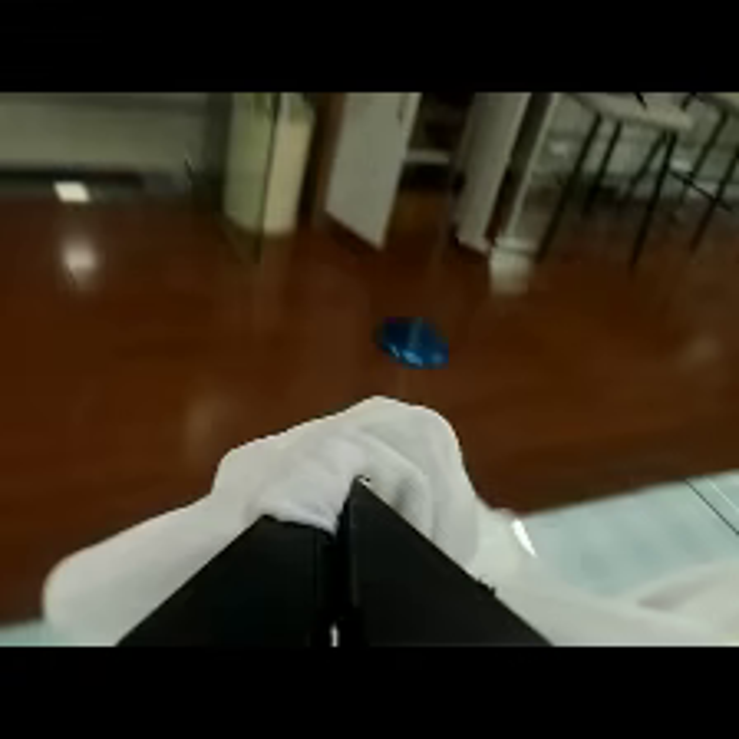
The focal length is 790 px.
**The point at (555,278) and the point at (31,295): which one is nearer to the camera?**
The point at (31,295).

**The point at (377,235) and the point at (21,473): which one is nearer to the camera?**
The point at (21,473).

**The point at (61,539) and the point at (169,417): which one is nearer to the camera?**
The point at (61,539).

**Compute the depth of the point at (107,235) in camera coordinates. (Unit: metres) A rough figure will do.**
2.0 m.

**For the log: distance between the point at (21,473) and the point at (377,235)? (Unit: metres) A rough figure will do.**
1.2 m.

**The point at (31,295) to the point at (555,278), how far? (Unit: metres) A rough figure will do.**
1.5 m.

